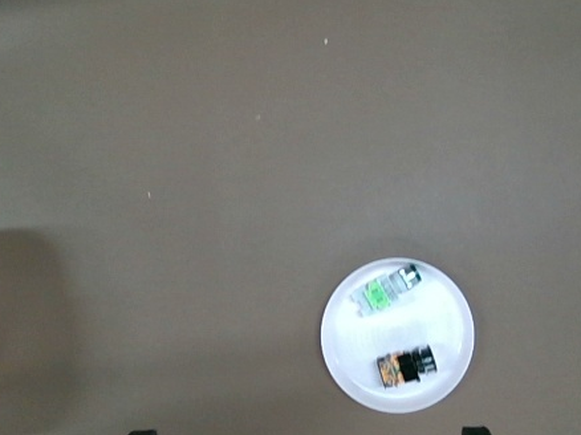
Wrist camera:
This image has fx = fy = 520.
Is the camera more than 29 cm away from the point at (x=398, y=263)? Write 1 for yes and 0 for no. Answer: 1
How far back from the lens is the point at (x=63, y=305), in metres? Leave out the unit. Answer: 0.667
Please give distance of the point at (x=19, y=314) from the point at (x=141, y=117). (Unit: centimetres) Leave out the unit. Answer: 29.2
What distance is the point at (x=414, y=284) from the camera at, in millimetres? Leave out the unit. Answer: 594
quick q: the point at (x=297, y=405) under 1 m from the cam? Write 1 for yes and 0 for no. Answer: 1
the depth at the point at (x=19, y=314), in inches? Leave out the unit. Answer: 26.5
